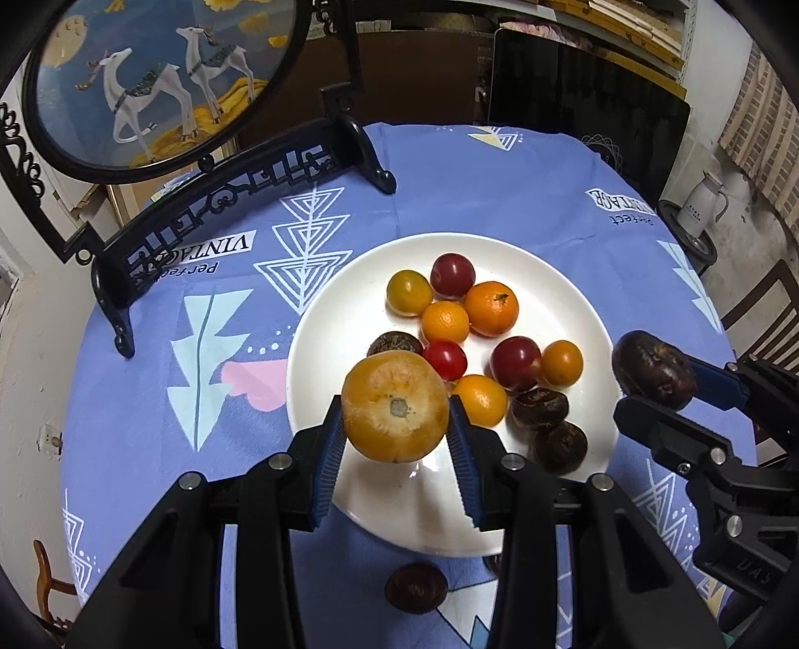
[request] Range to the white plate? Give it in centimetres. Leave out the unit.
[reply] 17.8
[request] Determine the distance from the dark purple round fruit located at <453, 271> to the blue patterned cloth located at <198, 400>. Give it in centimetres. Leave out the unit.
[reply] 24.6
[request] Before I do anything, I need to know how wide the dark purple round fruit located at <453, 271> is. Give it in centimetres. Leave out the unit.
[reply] 3.5
